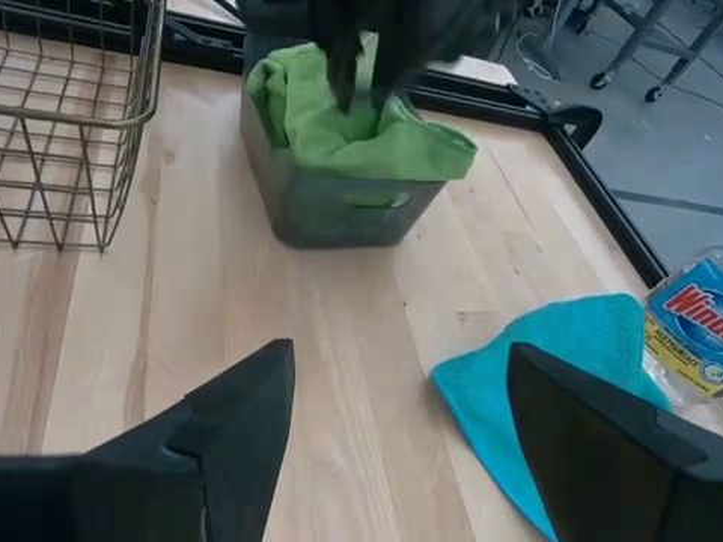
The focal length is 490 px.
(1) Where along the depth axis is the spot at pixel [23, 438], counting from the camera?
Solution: From the lens, the spot at pixel [23, 438] is about 24.7 centimeters away.
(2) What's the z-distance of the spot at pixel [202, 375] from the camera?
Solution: The distance between the lens and the spot at pixel [202, 375] is 30.0 centimeters.
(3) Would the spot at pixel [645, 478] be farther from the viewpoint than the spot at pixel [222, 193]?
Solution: Nope
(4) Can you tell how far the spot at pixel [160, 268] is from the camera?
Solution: Seen from the camera, the spot at pixel [160, 268] lies at a depth of 33.9 centimeters.
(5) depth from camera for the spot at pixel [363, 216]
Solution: The image puts the spot at pixel [363, 216] at a depth of 37.0 centimeters.
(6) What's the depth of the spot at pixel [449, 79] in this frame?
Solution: From where the picture was taken, the spot at pixel [449, 79] is about 64.3 centimeters away.
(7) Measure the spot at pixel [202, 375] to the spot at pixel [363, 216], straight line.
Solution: Measured point to point, the spot at pixel [202, 375] and the spot at pixel [363, 216] are 16.1 centimeters apart.
